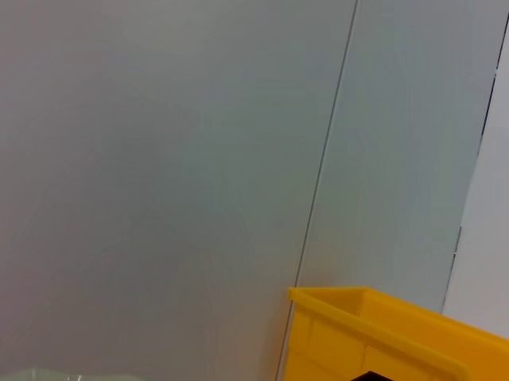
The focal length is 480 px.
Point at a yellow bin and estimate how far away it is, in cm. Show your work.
Pixel: (351, 332)
Edges: (290, 334), (489, 334)
Span in the image = 489 - 290 = 199 px
Physical span ≈ 19.4 cm
Depth = focal length * physical span / span in the image = 480 * 19.4 / 199 = 46.8 cm
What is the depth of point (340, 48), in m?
0.512
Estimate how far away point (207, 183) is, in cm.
42.2
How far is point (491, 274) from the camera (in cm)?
77.1
